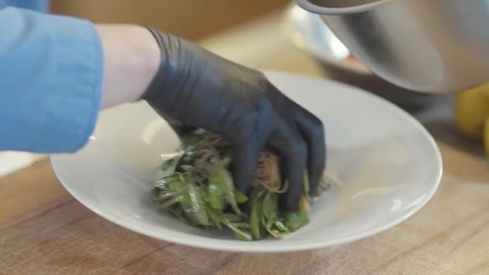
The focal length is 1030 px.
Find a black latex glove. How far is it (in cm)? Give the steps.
Location: (236, 112)
Opposite edges: (149, 29), (322, 172)
Size in the image = sqrt((322 - 149)**2 + (172 - 29)**2) = 224 px
Actual size ~ 16.4 cm
Distance from the camera = focal length * actual size / size in the image = 1030 * 16.4 / 224 = 75.4 cm
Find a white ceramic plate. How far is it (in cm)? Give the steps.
Location: (338, 217)
Opposite edges: (58, 175), (441, 162)
Size in the image = sqrt((441 - 58)**2 + (175 - 162)**2) = 383 px
Actual size ~ 30.5 cm
Distance from the camera = focal length * actual size / size in the image = 1030 * 30.5 / 383 = 82.0 cm
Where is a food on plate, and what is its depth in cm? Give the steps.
Location: (218, 195)
Opposite edges: (157, 171), (308, 216)
Size in the image = sqrt((308 - 157)**2 + (216 - 171)**2) = 158 px
Actual size ~ 12.0 cm
Distance from the camera = focal length * actual size / size in the image = 1030 * 12.0 / 158 = 78.2 cm
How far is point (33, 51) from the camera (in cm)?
67.7
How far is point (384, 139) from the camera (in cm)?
86.6
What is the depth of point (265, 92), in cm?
76.8
